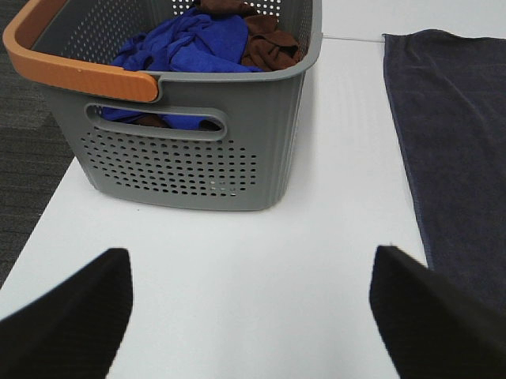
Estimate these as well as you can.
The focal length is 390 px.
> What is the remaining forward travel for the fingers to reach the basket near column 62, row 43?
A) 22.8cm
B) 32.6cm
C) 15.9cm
B
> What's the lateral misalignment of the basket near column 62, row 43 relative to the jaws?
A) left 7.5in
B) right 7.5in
A
